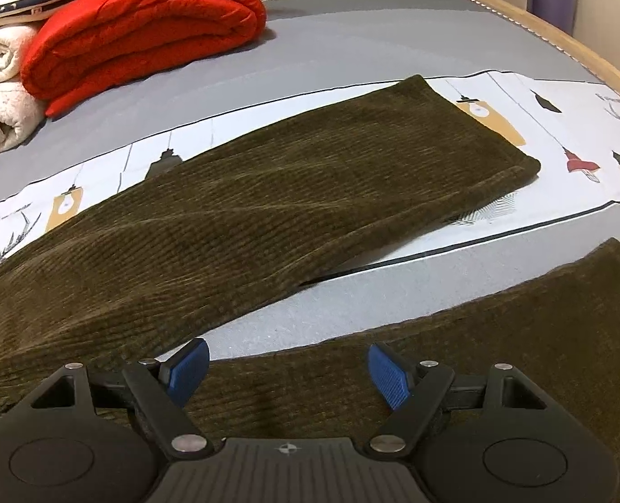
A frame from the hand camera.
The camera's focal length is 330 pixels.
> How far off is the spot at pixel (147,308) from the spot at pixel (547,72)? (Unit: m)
roughly 0.814 meters
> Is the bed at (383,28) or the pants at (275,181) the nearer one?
The closer one is the pants.
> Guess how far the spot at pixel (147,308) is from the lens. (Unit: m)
It's about 0.253 meters away.
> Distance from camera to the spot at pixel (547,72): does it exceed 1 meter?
No
